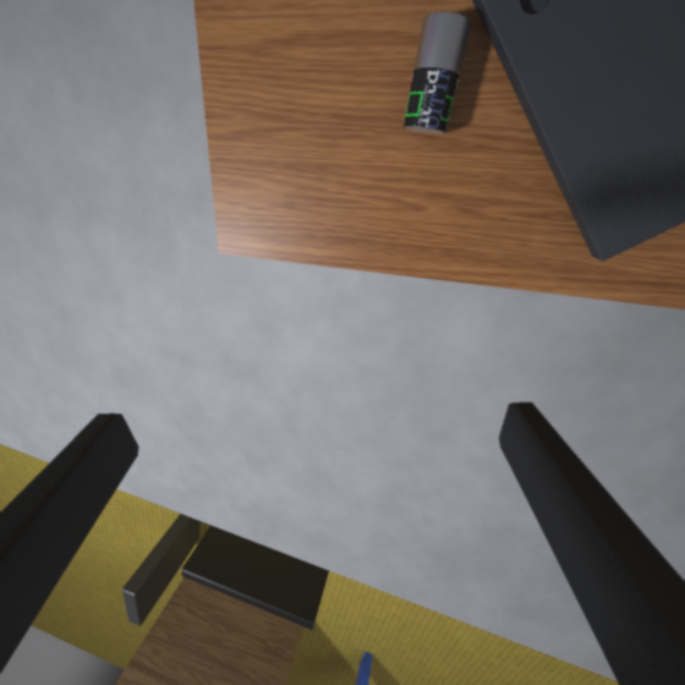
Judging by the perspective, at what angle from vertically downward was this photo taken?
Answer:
29 deg.
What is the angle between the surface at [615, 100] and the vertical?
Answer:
90 deg.
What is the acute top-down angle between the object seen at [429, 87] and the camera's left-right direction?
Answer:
82 deg.
